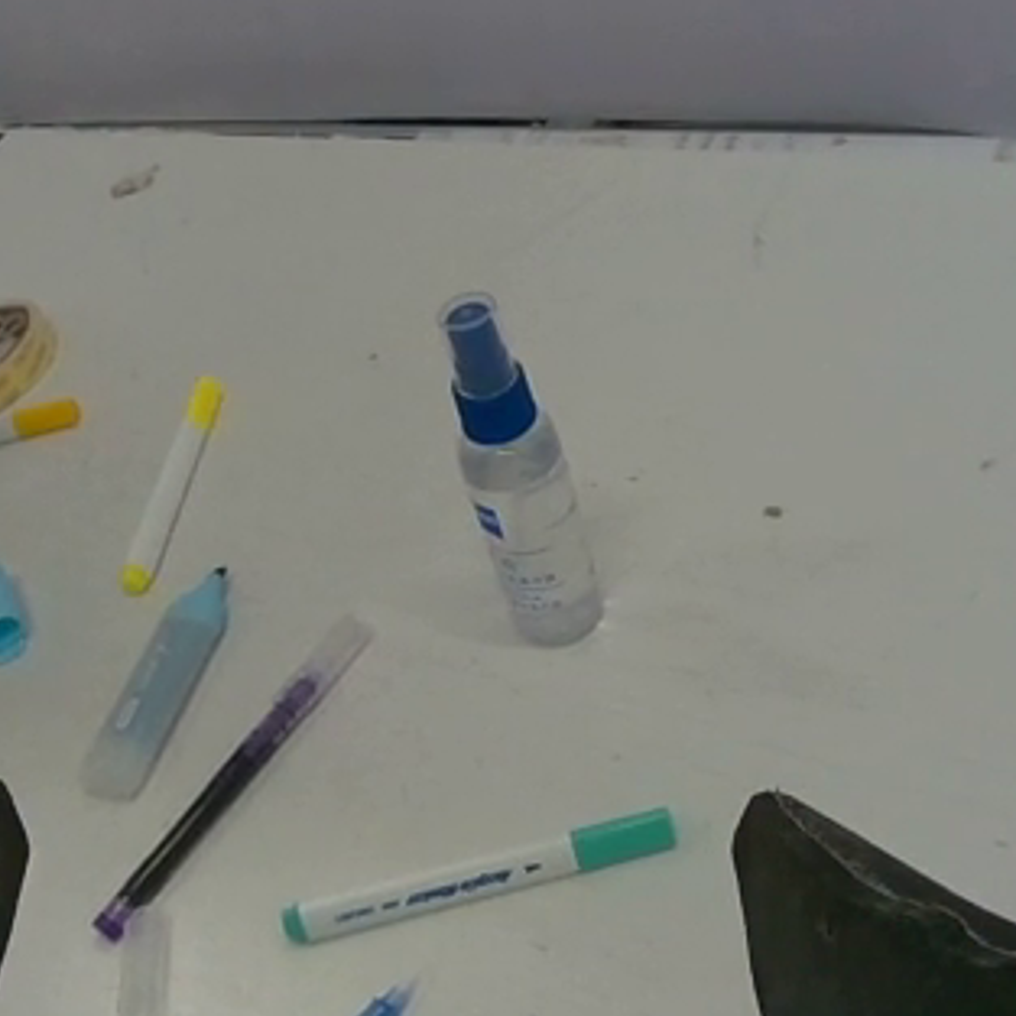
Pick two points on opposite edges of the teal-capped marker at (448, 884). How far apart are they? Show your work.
True span ≈ 12.3 cm
Endpoints: (282, 927), (675, 827)
Span in pixels = sqrt((675 - 282)^2 + (927 - 827)^2) = 406 px
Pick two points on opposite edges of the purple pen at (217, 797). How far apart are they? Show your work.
True span ≈ 13.9 cm
Endpoints: (105, 932), (358, 628)
Span in pixels = sqrt((358 - 105)^2 + (932 - 628)^2) = 396 px
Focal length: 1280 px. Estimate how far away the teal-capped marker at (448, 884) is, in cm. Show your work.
Distance = focal length * true span / span in pixels = 1280 * 12.3 / 406 = 38.8 cm
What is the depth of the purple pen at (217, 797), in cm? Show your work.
Distance = focal length * true span / span in pixels = 1280 * 13.9 / 396 = 44.9 cm
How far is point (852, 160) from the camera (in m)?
0.56
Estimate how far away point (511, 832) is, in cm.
39.9
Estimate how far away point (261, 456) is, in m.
0.55
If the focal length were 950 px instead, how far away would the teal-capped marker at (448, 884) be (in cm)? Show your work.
Distance = focal length * true span / span in pixels = 950 * 12.3 / 406 = 28.8 cm
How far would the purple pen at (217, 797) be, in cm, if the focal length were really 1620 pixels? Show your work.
Distance = focal length * true span / span in pixels = 1620 * 13.9 / 396 = 56.9 cm
